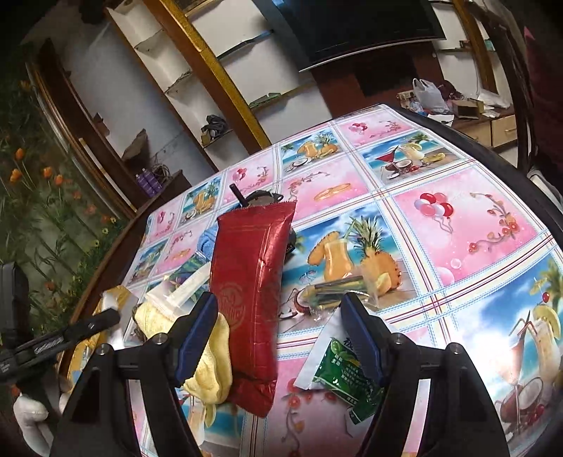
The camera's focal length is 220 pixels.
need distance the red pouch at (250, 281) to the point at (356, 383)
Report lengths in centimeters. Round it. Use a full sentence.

The 3D distance between the red pouch at (250, 281) and the point at (356, 383) comes to 10 centimeters.

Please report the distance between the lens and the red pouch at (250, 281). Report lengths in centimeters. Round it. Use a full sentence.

In this image, the depth of the red pouch at (250, 281) is roughly 16 centimeters.

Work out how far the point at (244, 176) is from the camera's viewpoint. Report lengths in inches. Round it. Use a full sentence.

The point at (244, 176) has a depth from the camera of 19 inches.

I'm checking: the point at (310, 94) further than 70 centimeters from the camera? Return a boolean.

true

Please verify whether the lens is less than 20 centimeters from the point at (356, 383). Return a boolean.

true

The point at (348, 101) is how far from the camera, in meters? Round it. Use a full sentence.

From where the picture was taken, the point at (348, 101) is about 1.24 meters away.

